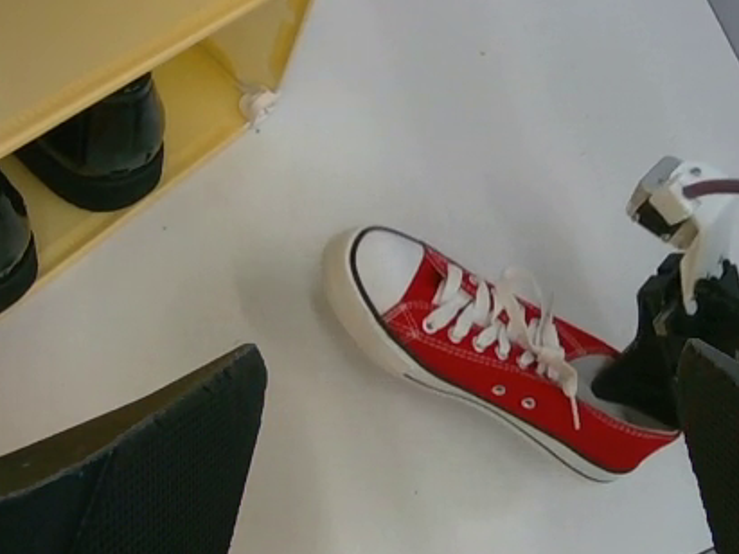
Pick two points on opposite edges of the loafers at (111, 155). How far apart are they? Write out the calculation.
Real span ~ 8.3 cm
Endpoints: (53, 190), (164, 124)
Span in pixels = sqrt((164 - 53)**2 + (190 - 124)**2) = 129 px
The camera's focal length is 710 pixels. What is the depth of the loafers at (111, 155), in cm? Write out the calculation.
Distance from the camera = focal length * real span / span in pixels = 710 * 8.3 / 129 = 45.7 cm
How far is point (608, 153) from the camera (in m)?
0.721
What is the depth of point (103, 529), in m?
0.092
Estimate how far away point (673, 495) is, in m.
0.583
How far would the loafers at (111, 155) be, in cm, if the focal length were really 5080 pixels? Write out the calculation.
Distance from the camera = focal length * real span / span in pixels = 5080 * 8.3 / 129 = 326.9 cm
